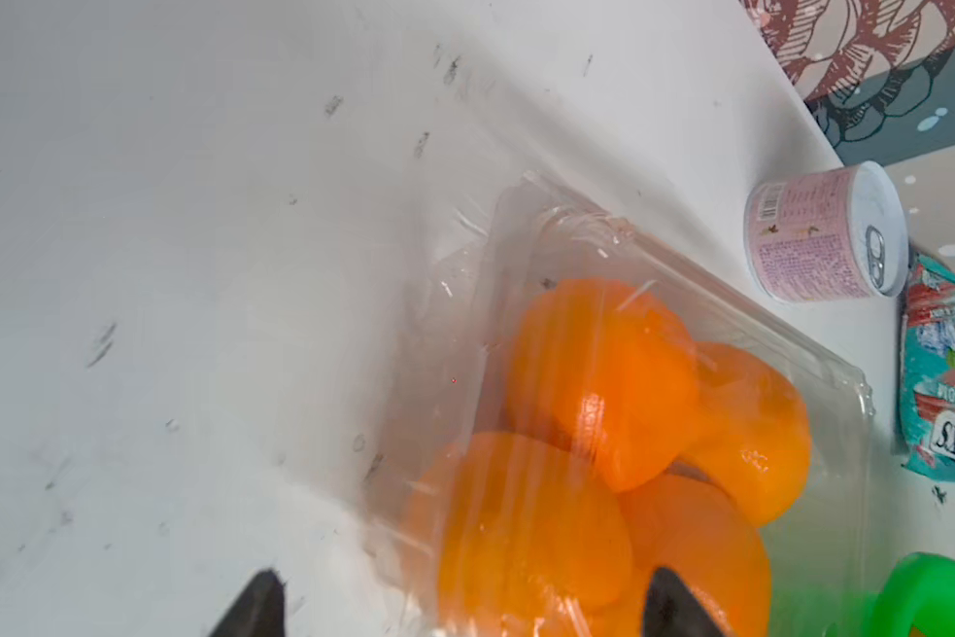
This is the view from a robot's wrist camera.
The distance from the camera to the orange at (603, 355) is 23cm.
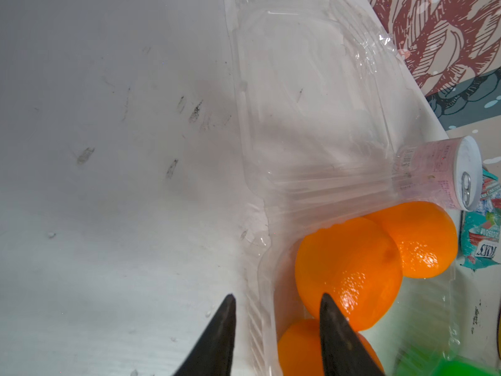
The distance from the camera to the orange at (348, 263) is 13cm.
